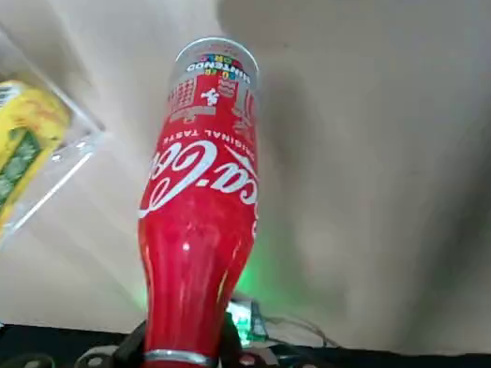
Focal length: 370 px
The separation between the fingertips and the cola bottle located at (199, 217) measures 2.1 inches.
